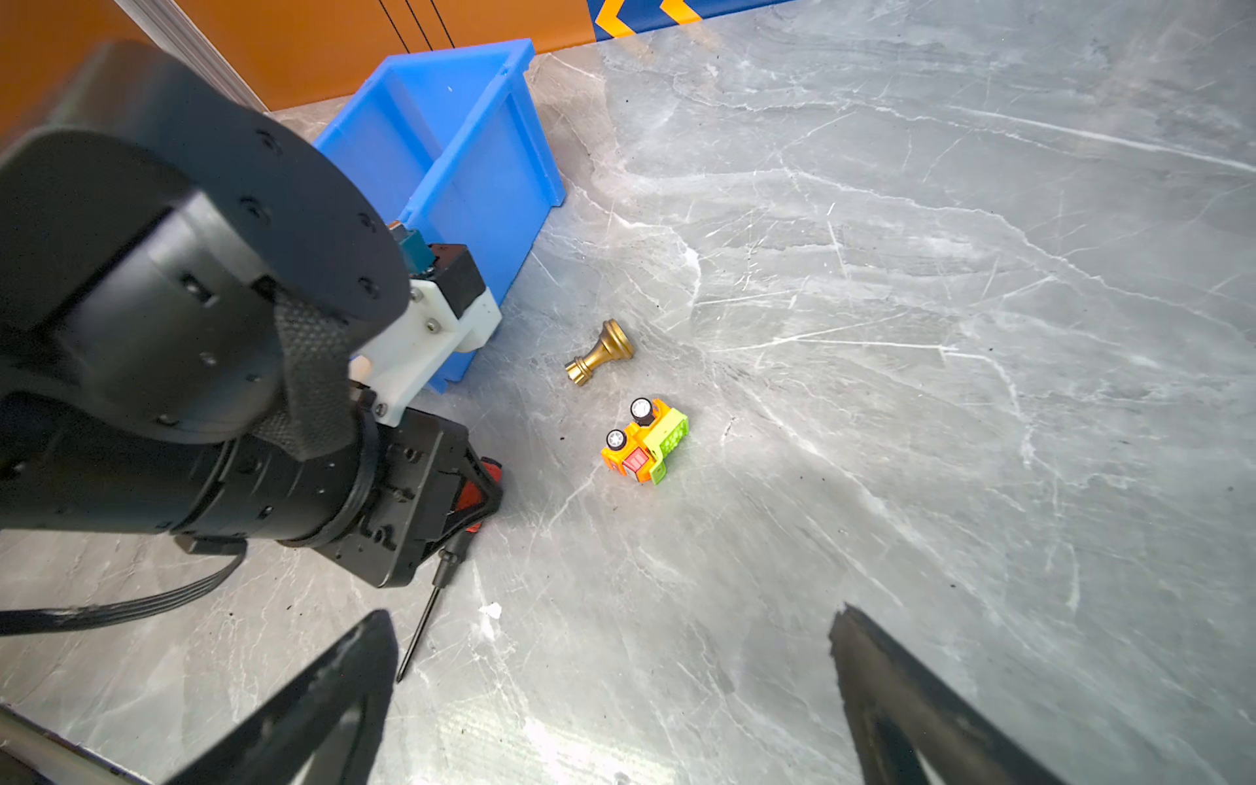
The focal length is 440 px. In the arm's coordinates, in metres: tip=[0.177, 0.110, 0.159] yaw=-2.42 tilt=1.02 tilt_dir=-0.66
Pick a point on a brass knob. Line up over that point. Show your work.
Brass knob: at (612, 347)
Where the gripper would land: (695, 642)
Offset right in the picture ~ -0.038 m
Offset up in the picture ~ 0.161 m
Picture right, in the arm's axes = (cos(yaw), sin(yaw)) = (cos(-2.42), sin(-2.42)) = (-0.751, -0.661)
Picture up, in the arm's axes = (-sin(yaw), cos(yaw)) = (0.661, -0.751)
Move = offset right * picture right + offset up * picture up = -0.038 * (-0.751, -0.661) + 0.161 * (0.661, -0.751) = (0.135, -0.096) m
Target = tip + move = (0.177, 0.110) + (0.135, -0.096) = (0.312, 0.014) m
Distance to move = sqrt(0.135**2 + (-0.096)**2) = 0.166 m
Lined up already (within 0.02 m)? 0.166 >= 0.02, so no
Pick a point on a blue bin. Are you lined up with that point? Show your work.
Blue bin: at (464, 191)
Where the gripper would land: (695, 642)
Offset right in the picture ~ -0.127 m
Offset up in the picture ~ 0.260 m
Picture right, in the arm's axes = (cos(yaw), sin(yaw)) = (cos(-2.42), sin(-2.42)) = (-0.751, -0.661)
Picture up, in the arm's axes = (-sin(yaw), cos(yaw)) = (0.661, -0.751)
Move = offset right * picture right + offset up * picture up = -0.127 * (-0.751, -0.661) + 0.260 * (0.661, -0.751) = (0.267, -0.111) m
Target = tip + move = (0.177, 0.110) + (0.267, -0.111) = (0.444, -0.001) m
Distance to move = sqrt(0.267**2 + (-0.111)**2) = 0.289 m
Lined up (within 0.02 m)? 0.289 >= 0.02, so no
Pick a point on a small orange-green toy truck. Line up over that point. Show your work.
Small orange-green toy truck: at (634, 451)
Where the gripper would land: (695, 642)
Offset right in the picture ~ -0.023 m
Offset up in the picture ~ 0.089 m
Picture right, in the arm's axes = (cos(yaw), sin(yaw)) = (cos(-2.42), sin(-2.42)) = (-0.751, -0.661)
Picture up, in the arm's axes = (-sin(yaw), cos(yaw)) = (0.661, -0.751)
Move = offset right * picture right + offset up * picture up = -0.023 * (-0.751, -0.661) + 0.089 * (0.661, -0.751) = (0.076, -0.052) m
Target = tip + move = (0.177, 0.110) + (0.076, -0.052) = (0.253, 0.058) m
Distance to move = sqrt(0.076**2 + (-0.052)**2) = 0.092 m
Lined up already (within 0.02 m)? 0.092 >= 0.02, so no
